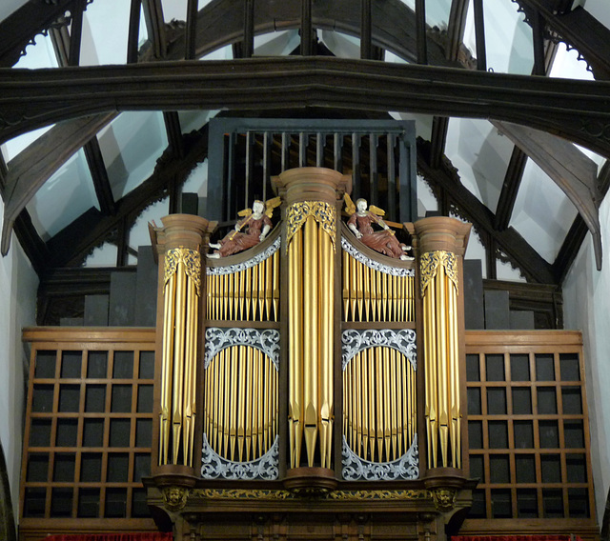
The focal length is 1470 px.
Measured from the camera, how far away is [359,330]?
15492mm

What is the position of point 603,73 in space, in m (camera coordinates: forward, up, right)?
(15.07, 2.02, 3.07)

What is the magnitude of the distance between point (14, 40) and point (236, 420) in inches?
179

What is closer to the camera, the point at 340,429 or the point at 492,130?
the point at 340,429

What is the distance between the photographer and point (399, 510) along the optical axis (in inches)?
582

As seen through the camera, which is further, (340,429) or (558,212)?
(558,212)

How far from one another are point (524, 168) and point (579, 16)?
3.09 meters

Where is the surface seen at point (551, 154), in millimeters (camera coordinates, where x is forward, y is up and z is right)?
(16266, 1283, 2731)

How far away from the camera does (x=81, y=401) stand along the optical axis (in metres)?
16.2

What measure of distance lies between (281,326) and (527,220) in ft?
15.0

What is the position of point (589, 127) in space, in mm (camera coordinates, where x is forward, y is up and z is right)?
(14766, 1443, 2862)

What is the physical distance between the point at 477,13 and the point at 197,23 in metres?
4.02

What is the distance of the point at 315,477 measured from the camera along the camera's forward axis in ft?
47.6

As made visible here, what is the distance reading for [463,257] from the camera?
55.7 ft

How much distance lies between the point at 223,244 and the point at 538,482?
4.30 m

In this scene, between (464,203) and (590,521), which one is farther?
(464,203)

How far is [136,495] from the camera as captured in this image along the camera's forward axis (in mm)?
15945

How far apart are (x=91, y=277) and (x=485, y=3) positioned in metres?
5.91

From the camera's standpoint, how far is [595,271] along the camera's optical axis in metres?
16.5

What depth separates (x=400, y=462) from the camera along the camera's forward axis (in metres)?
14.9

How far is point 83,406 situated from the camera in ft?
53.2
